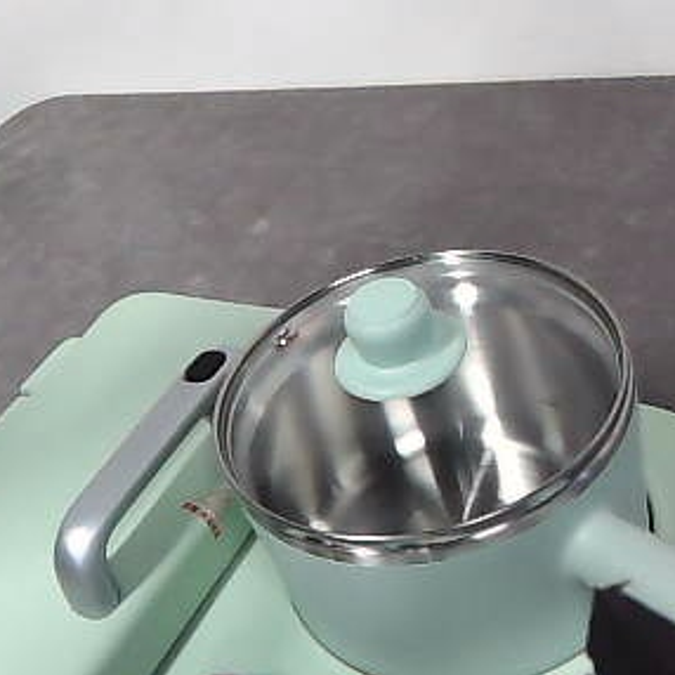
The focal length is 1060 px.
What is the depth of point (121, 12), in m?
1.009
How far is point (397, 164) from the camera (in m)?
0.798
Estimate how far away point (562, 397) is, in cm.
37.9
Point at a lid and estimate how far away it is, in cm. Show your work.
Pixel: (444, 392)
Opposite edges: (224, 469), (622, 340)
Size in the image = √((622 − 224)² + (469 − 340)²) = 418 px
Real size ≈ 15.3 cm
Depth = focal length × real size ÷ size in the image = 1060 × 15.3 ÷ 418 = 38.8 cm
